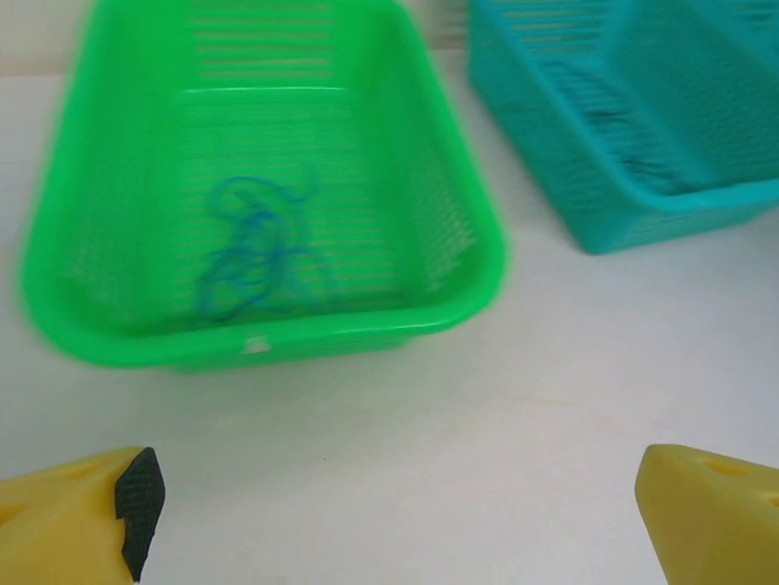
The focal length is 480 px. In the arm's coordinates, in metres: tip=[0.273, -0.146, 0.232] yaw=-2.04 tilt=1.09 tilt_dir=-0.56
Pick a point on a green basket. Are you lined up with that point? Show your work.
Green basket: at (263, 194)
Going straight down, the gripper lands at: (333, 580)
Error right in the image ≈ -0.079 m
Error up in the image ≈ 0.283 m
Image right, in the arm's axes = (cos(yaw), sin(yaw)) = (cos(-2.04), sin(-2.04)) = (-0.452, -0.892)
Image up, in the arm's axes = (-sin(yaw), cos(yaw)) = (0.892, -0.452)
Move = error right × image right + error up × image up = -0.079 × (-0.452, -0.892) + 0.283 × (0.892, -0.452) = (0.288, -0.057) m
Target = tip + move = (0.273, -0.146) + (0.288, -0.057) = (0.561, -0.203) m
Length of the move = √(0.288² + (-0.057)²) = 0.294 m
Lined up (within 0.02 m)? 0.294 ≥ 0.02, so no
